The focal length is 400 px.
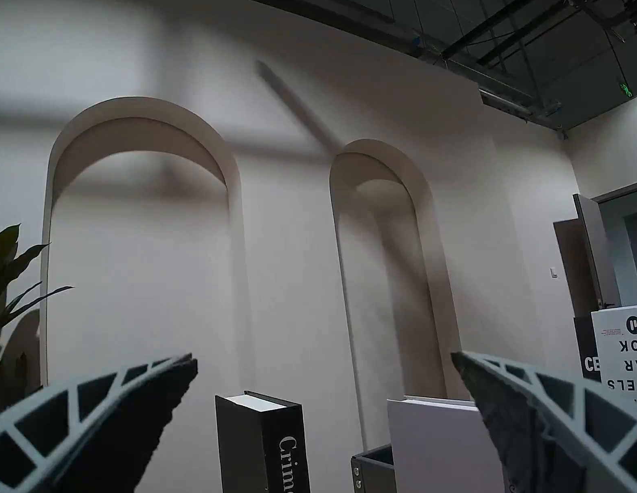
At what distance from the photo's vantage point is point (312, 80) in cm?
224.1

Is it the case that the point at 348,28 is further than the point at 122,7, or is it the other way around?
the point at 348,28

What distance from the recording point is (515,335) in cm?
254.8

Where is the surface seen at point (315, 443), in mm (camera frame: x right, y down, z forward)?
(-18, 861, 1676)

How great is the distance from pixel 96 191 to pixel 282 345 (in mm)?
1068

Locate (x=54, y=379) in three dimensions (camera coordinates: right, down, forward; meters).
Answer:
(-1.030, 0.514, 1.429)

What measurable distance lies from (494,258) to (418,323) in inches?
29.93

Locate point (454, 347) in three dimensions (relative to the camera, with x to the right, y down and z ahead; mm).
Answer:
(813, 605, 2303)

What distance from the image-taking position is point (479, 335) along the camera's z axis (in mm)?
2368

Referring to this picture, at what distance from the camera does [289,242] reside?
6.181ft

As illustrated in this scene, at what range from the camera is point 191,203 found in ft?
6.21

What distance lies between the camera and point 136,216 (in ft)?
5.75

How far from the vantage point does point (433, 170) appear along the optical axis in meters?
2.56

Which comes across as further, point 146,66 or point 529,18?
point 529,18

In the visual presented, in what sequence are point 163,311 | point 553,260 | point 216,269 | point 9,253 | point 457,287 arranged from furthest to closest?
1. point 553,260
2. point 457,287
3. point 216,269
4. point 163,311
5. point 9,253

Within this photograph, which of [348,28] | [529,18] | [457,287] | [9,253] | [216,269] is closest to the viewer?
[9,253]

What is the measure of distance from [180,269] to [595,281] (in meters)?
3.50

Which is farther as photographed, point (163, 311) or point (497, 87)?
point (497, 87)

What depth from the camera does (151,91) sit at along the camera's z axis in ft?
5.68

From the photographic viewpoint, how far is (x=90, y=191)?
5.502 ft

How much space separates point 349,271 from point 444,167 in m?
1.04

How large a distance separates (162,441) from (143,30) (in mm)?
1870

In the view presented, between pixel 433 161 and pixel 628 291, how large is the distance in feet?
15.40
